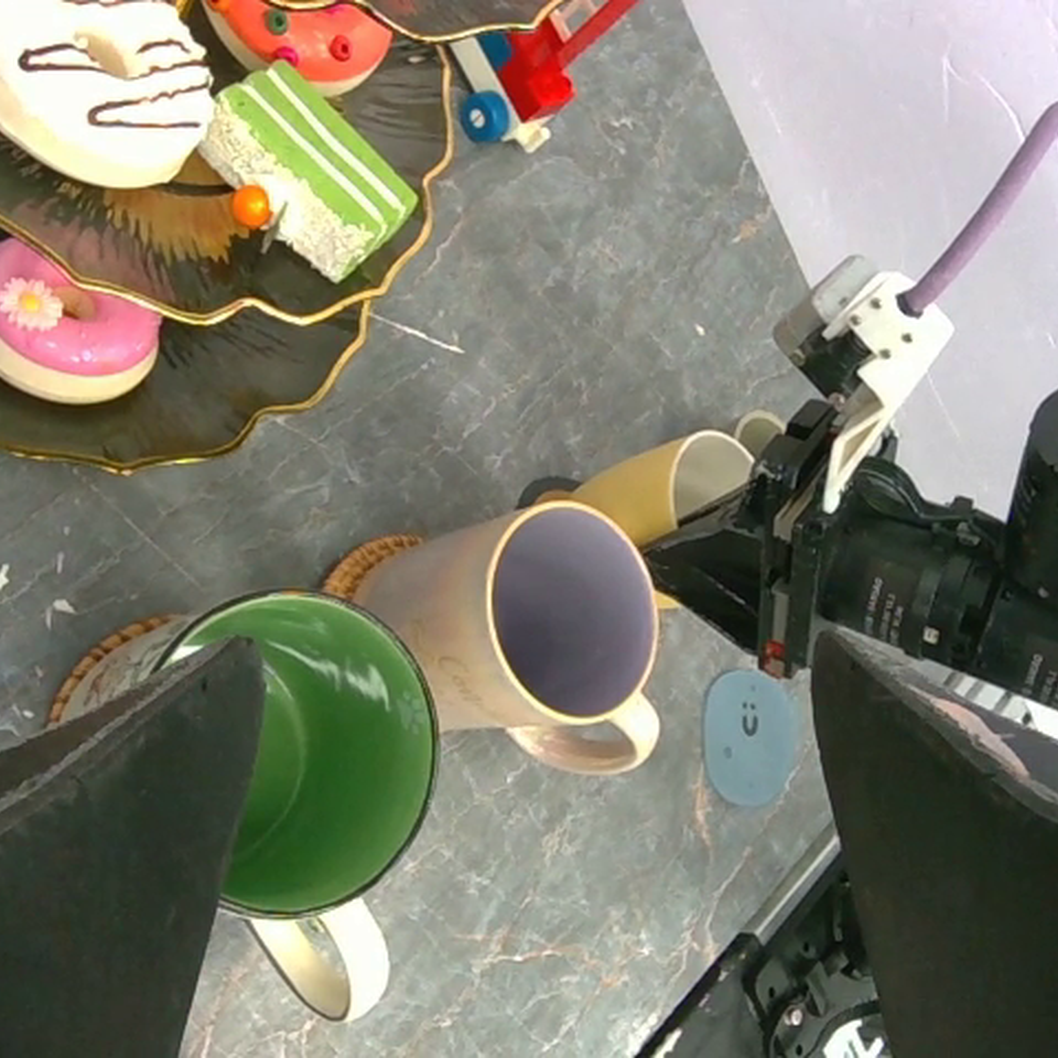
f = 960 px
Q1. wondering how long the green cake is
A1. 6.7 cm

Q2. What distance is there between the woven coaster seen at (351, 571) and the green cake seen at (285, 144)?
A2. 20.0 cm

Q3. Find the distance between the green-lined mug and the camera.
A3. 34.2 cm

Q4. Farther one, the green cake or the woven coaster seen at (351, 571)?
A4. the woven coaster

